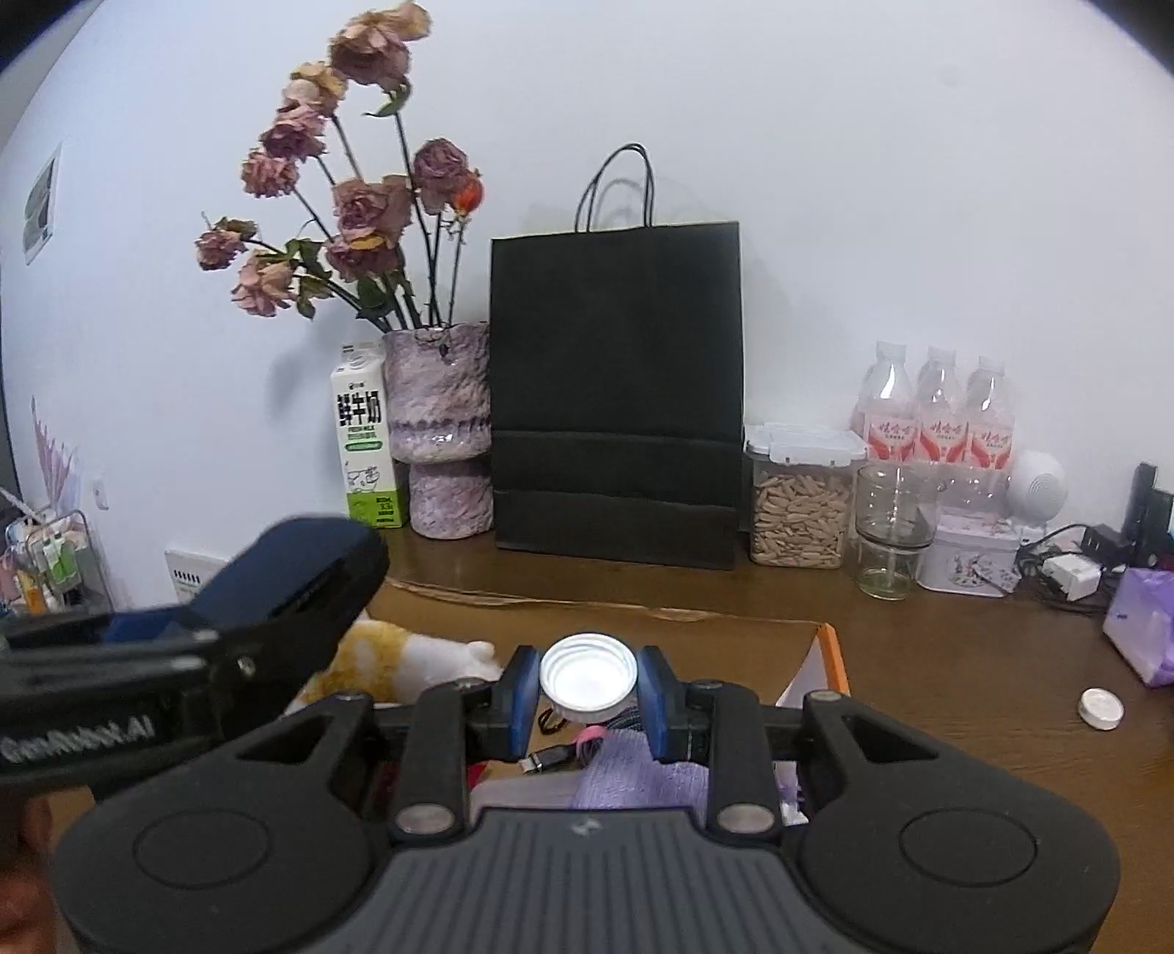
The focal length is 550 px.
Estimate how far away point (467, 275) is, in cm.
61.6
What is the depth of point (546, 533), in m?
0.574
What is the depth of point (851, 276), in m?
0.494
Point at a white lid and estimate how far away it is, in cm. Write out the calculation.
Location: (588, 671)
Edges: (588, 632), (588, 723)
Apparent size = 723 - 632 = 91 px
True size: about 2.3 cm
Distance from the camera = focal length * true size / apparent size = 550 * 2.3 / 91 = 13.9 cm
